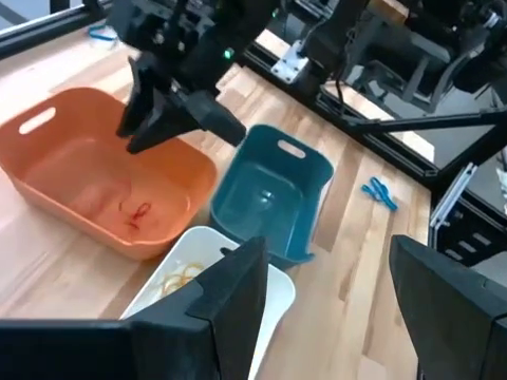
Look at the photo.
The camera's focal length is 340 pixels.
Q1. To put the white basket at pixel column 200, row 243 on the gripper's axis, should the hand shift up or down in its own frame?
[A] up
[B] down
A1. [B]

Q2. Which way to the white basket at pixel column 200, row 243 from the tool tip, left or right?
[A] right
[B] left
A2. [B]

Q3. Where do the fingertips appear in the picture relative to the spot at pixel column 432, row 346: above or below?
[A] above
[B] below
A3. [A]

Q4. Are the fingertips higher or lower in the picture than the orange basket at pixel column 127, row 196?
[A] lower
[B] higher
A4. [A]

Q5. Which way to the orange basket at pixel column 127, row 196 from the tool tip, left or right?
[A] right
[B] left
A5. [B]

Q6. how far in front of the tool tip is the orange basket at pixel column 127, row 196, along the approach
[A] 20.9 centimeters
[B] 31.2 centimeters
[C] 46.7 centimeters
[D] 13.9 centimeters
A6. [B]

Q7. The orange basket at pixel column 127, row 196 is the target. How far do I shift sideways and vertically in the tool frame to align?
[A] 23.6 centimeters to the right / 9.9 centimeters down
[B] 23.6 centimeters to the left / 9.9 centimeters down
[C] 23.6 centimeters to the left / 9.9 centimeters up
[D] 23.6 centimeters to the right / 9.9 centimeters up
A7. [B]

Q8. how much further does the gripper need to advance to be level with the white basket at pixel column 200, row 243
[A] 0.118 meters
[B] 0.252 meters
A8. [B]

